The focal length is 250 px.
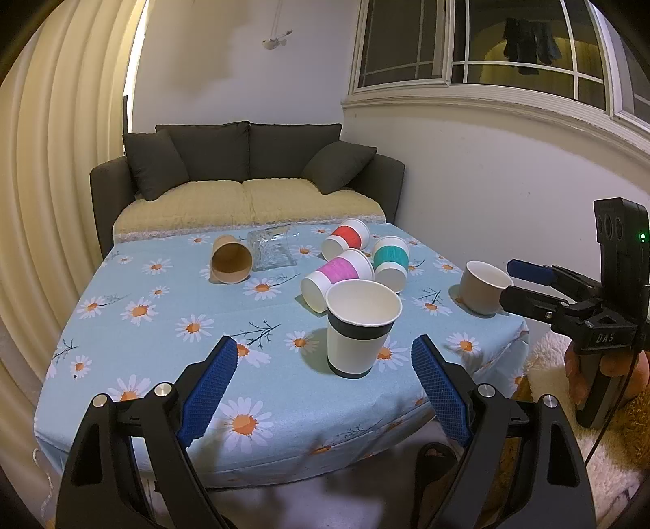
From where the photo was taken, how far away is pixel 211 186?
1026 millimetres

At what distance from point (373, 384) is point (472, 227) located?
2.470ft

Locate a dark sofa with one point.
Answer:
[244,179]

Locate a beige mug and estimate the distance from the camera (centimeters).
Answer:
(484, 290), 35.4 centimeters

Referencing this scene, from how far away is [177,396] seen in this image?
0.222ft

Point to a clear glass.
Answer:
(271, 250)

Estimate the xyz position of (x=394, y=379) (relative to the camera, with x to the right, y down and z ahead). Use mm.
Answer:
(77, 121, 260)

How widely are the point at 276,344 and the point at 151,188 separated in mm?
937

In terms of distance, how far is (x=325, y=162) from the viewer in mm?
1156

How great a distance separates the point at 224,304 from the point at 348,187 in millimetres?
1044

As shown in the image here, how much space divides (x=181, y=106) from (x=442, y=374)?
1648mm

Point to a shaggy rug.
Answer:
[609,447]

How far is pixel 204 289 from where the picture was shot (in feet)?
1.19

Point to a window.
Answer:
(487,52)

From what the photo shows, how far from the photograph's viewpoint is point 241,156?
1203 mm

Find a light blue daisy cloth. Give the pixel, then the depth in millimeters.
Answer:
(162,325), 281 millimeters

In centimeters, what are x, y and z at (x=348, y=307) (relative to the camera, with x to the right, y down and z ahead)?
(2.0, 3.2, 23.1)

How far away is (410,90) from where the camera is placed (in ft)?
2.87

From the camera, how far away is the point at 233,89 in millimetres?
1107

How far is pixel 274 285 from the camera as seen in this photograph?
0.40 meters

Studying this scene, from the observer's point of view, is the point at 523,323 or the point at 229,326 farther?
the point at 523,323

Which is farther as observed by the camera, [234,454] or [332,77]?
[332,77]

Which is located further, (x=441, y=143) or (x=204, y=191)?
(x=204, y=191)
